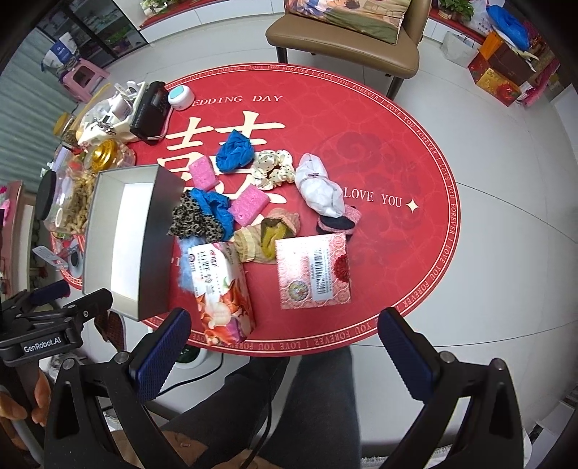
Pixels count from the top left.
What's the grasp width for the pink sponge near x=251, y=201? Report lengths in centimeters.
6.8 cm
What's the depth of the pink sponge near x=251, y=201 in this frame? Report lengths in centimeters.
Roughly 38.3 cm.
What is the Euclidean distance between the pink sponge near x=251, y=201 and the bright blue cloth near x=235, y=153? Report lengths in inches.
About 3.7 in apart.
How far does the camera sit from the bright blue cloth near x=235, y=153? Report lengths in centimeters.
The bright blue cloth near x=235, y=153 sits about 37.3 cm away.
